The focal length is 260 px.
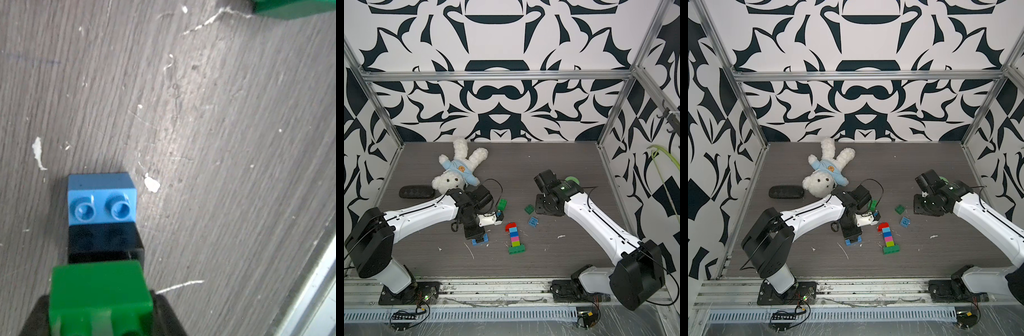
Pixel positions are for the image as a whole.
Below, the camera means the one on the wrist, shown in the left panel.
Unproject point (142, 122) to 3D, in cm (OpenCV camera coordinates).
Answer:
(-1.3, -2.1, 13.1)

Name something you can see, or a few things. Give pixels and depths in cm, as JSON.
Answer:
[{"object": "blue brick", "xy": [101, 201], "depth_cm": 11.4}, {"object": "green brick", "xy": [97, 287], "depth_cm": 7.8}, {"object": "black brick", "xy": [103, 242], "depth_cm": 10.7}]

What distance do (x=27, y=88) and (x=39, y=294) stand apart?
11.0 cm

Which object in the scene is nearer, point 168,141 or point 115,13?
point 115,13

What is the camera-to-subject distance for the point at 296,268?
0.646 feet

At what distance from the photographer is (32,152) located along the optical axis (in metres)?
0.12

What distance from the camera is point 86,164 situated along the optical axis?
0.13 metres

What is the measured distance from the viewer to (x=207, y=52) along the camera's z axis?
131 millimetres

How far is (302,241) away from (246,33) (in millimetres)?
123

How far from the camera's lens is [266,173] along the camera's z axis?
16.5 centimetres

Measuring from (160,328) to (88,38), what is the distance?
0.348ft

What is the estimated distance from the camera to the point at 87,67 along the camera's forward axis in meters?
0.11

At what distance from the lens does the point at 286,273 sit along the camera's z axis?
0.20 meters

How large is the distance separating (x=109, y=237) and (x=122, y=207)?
14 mm

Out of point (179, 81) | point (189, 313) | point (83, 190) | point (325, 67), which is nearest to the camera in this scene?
point (83, 190)

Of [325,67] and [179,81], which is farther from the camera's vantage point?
[325,67]

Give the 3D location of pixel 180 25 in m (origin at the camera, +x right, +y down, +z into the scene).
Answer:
(0.004, -0.060, 0.123)

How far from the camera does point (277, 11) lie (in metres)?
0.12
